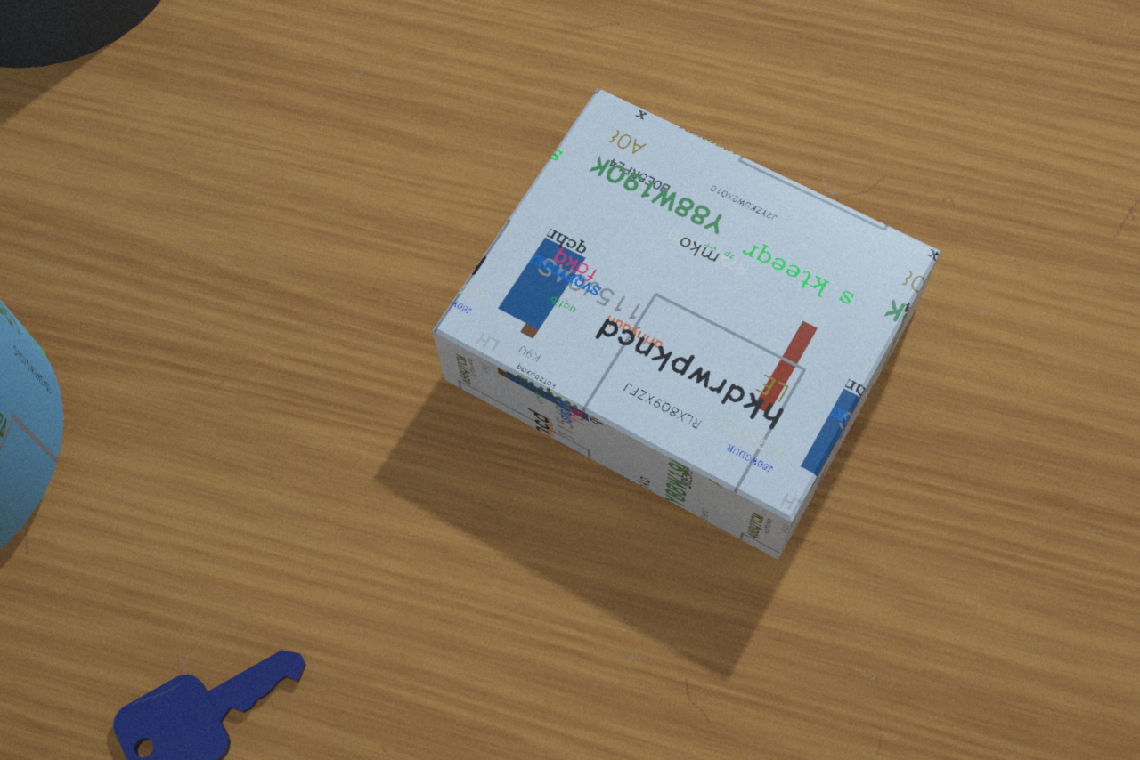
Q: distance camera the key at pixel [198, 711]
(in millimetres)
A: 310
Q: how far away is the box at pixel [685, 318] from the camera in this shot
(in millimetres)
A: 315
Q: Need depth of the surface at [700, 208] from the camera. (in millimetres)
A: 325
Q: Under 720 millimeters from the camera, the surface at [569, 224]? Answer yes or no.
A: yes
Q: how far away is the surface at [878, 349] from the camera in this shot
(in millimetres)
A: 311
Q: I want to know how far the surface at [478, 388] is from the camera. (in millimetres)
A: 332
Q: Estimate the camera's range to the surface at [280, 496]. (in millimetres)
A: 331
